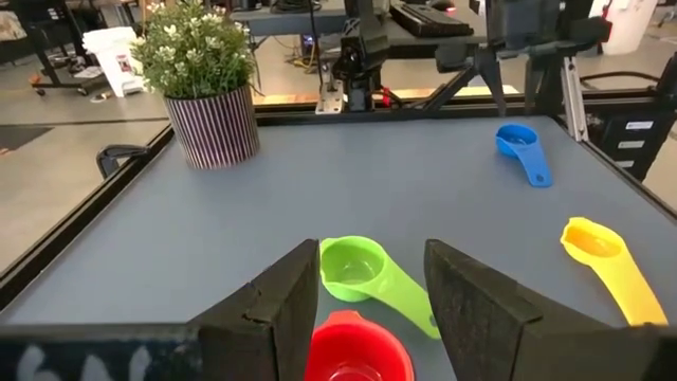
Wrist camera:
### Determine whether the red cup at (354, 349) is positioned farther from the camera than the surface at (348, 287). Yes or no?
no

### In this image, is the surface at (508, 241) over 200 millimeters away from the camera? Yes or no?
yes

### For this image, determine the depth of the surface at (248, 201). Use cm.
47.1 centimeters

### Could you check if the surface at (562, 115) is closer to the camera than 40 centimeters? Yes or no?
no

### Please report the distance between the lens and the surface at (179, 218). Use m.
0.449 meters

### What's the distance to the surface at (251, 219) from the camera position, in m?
0.440 meters

